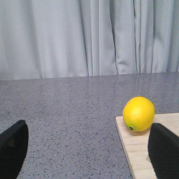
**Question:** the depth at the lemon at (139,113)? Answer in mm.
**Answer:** 382 millimeters.

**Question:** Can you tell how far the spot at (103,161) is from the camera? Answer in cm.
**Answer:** 36.6 centimeters.

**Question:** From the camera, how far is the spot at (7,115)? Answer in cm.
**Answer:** 52.1 centimeters.

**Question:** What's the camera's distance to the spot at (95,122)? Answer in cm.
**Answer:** 47.7 centimeters.

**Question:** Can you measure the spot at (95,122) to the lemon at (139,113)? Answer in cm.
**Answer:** 13.3 centimeters.

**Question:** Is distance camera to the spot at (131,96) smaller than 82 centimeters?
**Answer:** Yes.

